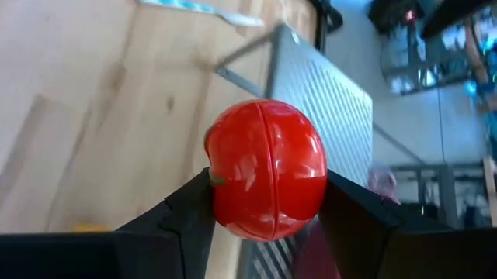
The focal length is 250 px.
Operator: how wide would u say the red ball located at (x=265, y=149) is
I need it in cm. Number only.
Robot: 4.1
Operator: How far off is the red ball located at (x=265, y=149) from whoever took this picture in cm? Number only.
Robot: 8.1
